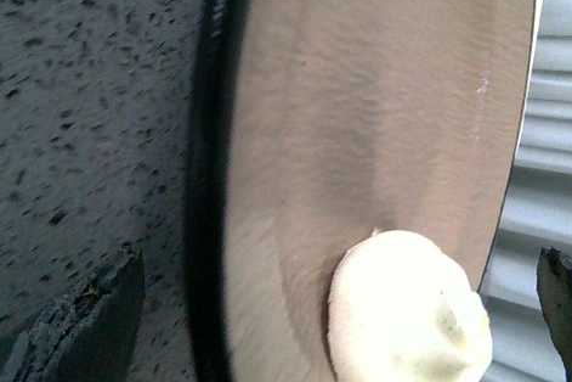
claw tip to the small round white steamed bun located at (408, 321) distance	3.7 cm
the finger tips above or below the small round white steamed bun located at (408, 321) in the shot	above
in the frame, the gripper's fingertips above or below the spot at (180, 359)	above
